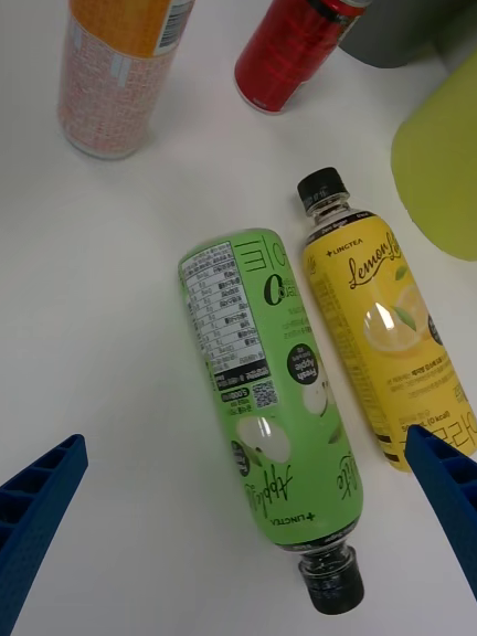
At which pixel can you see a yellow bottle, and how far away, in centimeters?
[387, 338], 26.4 cm
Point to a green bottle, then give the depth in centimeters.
[264, 388], 21.6 cm
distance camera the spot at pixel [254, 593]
about 24.8 cm
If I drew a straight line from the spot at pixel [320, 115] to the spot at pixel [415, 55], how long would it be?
about 17.7 cm
